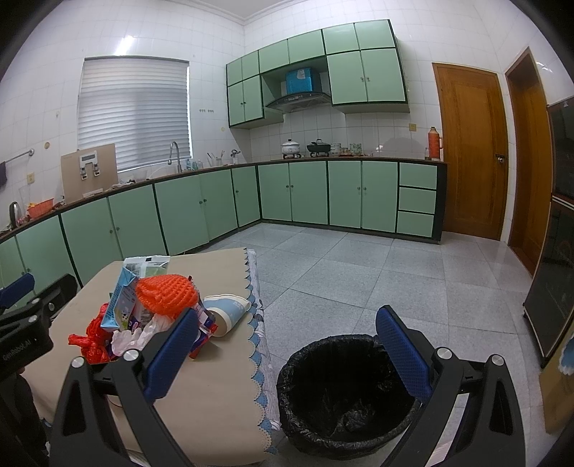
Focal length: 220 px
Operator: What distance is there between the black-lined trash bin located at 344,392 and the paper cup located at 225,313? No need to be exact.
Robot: Roughly 0.5 meters in a straight line.
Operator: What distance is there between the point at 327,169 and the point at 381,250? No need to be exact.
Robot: Roughly 1.0 meters in a straight line.
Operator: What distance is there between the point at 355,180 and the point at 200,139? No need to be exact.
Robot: Roughly 2.0 meters in a straight line.
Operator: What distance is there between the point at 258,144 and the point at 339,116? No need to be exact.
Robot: Roughly 1.3 meters in a straight line.
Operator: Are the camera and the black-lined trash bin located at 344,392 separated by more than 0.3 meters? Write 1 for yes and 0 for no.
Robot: 1
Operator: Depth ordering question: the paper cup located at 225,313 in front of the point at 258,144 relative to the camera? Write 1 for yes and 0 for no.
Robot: 1
